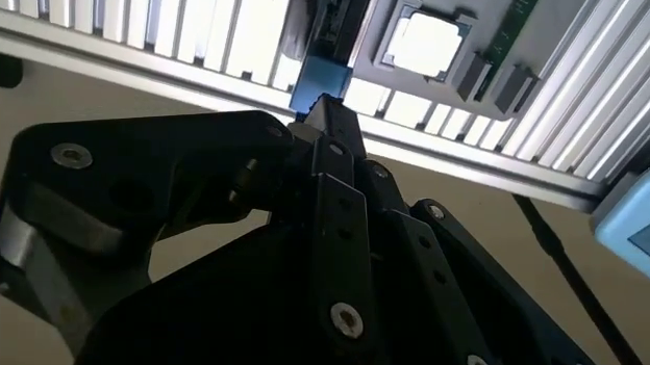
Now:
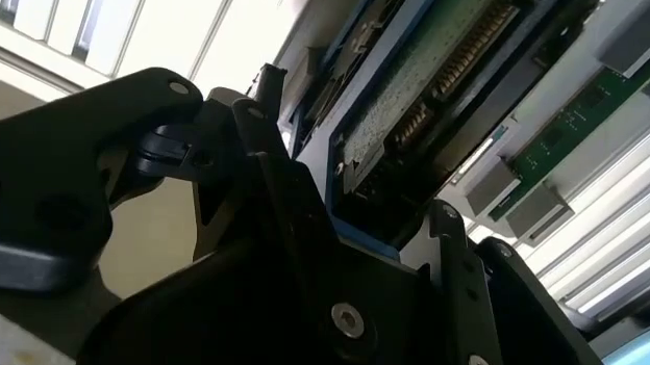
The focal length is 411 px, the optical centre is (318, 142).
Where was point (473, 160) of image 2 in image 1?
[451, 58]
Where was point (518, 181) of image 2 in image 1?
[489, 65]
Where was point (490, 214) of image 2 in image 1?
[475, 98]
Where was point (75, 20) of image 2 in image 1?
[142, 22]
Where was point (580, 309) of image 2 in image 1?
[588, 176]
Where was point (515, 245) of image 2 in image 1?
[513, 128]
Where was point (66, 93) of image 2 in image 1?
[145, 78]
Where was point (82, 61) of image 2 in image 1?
[152, 52]
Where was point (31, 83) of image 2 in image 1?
[121, 76]
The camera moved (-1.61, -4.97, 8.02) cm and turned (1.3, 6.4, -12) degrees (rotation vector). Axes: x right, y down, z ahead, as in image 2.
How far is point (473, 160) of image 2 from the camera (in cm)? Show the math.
Match in image 1: (451, 58)
Lens distortion: small
With the camera's turn undone = (451, 58) rotated by (-1.3, -6.4, 12) degrees = (415, 94)
Shift in y = 94 - 160 = -66 px
Pixels from centre = 94 - 142 = -48 px
Depth = (focal length * move down - pixels from centre * move ahead) / shift = (411 * (-4.97) - (-48) * 8.02) / (-66) = (-2042.67 - (-384.96)) / (-66) = -1657.71 / (-66) = 25.1 cm
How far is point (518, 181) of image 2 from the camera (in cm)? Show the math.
Match in image 1: (489, 65)
Lens distortion: small
With the camera's turn undone = (489, 65) rotated by (-1.3, -6.4, 12) degrees = (448, 108)
Shift in y = 108 - 181 = -73 px
Pixels from centre = 108 - 142 = -34 px
Depth = (focal length * move down - pixels from centre * move ahead) / shift = (411 * (-4.97) - (-34) * 8.02) / (-73) = (-2042.67 - (-272.68)) / (-73) = -1769.99 / (-73) = 24.2 cm
